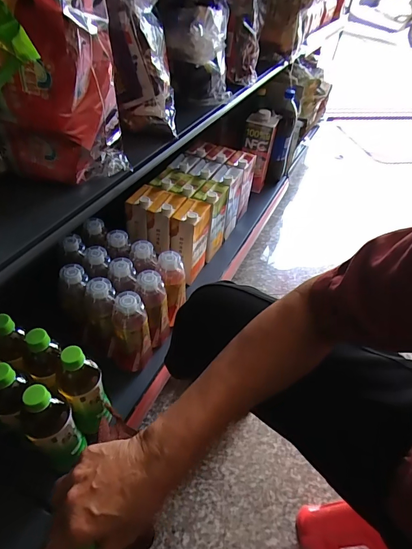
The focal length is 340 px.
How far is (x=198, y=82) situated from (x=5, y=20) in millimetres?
435

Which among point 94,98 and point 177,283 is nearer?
point 94,98

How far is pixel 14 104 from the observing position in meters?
0.349

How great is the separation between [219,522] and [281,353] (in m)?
0.525

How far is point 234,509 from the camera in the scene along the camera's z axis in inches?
26.82

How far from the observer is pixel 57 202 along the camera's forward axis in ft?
1.383

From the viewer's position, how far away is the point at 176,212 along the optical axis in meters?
0.803

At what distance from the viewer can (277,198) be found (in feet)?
4.256

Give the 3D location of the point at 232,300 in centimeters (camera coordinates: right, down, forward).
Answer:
(3.5, 3.5, 45.6)

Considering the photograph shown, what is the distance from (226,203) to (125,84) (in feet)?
1.587

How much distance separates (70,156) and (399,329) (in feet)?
1.270

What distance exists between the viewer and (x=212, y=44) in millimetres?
599

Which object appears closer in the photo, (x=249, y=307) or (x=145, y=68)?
(x=249, y=307)

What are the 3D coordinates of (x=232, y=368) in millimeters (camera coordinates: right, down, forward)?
(26, 94, 339)

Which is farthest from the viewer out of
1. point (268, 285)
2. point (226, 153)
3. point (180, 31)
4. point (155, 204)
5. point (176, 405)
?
point (268, 285)

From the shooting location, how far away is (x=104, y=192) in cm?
40.9

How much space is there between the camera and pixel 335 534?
56.4 centimetres

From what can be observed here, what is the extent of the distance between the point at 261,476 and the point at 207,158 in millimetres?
834

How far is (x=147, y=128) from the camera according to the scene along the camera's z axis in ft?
1.765

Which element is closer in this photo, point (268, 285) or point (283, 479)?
point (283, 479)

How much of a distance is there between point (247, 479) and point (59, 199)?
665mm

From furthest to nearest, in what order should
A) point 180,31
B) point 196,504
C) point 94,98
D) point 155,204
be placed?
point 155,204, point 196,504, point 180,31, point 94,98

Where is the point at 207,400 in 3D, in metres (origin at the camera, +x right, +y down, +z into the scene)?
(0.001, 0.122, 0.332)
